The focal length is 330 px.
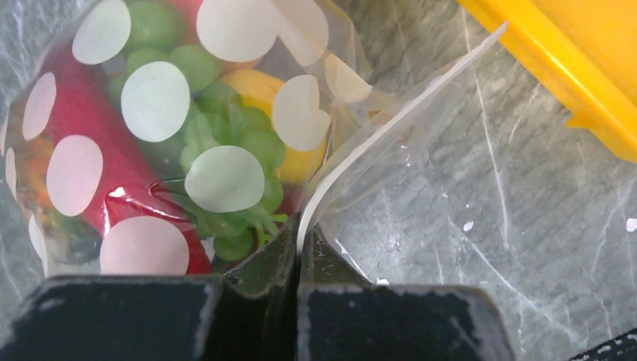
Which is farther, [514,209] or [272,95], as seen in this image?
[514,209]

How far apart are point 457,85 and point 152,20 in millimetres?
181

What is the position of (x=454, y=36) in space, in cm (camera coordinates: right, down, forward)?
(8.8, -9.4, 20.8)

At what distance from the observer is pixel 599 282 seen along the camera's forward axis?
0.231 metres

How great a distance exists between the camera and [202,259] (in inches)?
4.70

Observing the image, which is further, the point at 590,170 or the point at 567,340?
the point at 567,340

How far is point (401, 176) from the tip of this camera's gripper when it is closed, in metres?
0.108

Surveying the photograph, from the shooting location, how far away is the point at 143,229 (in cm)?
11.5

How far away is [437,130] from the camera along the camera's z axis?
0.222 meters

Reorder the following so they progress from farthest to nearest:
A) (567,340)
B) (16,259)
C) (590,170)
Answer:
(16,259)
(567,340)
(590,170)

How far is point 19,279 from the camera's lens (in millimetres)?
298

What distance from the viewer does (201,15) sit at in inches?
4.70

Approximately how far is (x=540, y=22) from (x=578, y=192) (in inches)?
5.23

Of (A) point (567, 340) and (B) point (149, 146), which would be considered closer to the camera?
(B) point (149, 146)

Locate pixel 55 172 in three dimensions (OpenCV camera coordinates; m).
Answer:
(-0.099, -0.004, 0.121)

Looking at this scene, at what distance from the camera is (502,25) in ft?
0.518

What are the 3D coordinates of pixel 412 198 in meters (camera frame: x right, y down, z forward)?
(0.069, 0.011, 0.235)

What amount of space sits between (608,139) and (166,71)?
0.793 feet

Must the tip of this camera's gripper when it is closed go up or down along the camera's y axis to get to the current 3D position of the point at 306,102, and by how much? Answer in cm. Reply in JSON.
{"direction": "up", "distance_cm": 4.9}

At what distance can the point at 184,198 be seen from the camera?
117 mm

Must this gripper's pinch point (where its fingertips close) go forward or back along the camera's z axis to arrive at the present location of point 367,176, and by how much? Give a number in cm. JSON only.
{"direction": "forward", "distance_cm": 8.6}

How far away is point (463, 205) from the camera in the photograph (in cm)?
23.1

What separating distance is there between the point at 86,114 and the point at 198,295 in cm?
11.8

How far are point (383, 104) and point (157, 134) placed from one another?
15.1 centimetres

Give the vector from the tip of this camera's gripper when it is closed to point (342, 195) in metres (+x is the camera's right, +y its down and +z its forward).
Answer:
(0.024, -0.008, 0.091)

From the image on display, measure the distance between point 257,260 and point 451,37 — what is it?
19.4 cm

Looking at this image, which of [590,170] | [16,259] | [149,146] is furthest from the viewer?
[16,259]
